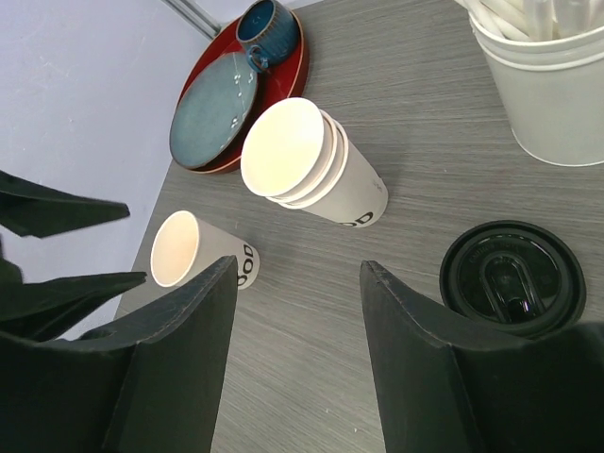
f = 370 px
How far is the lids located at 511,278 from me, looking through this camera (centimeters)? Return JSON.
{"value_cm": 24.5}
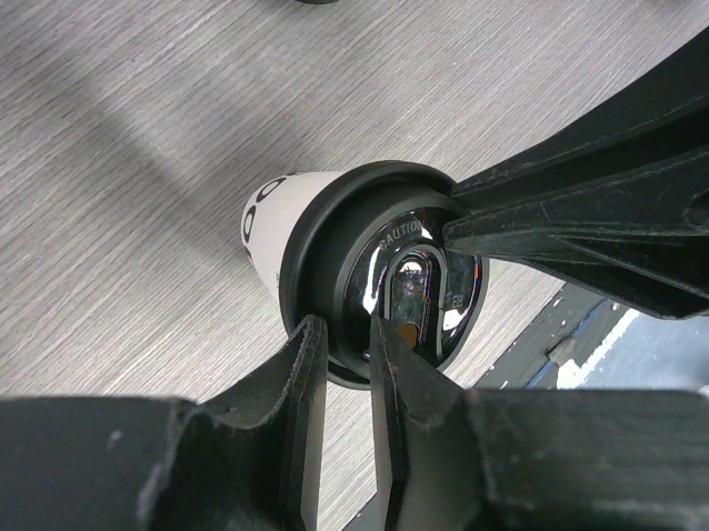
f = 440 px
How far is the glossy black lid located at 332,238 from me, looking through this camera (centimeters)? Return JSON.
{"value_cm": 14.1}
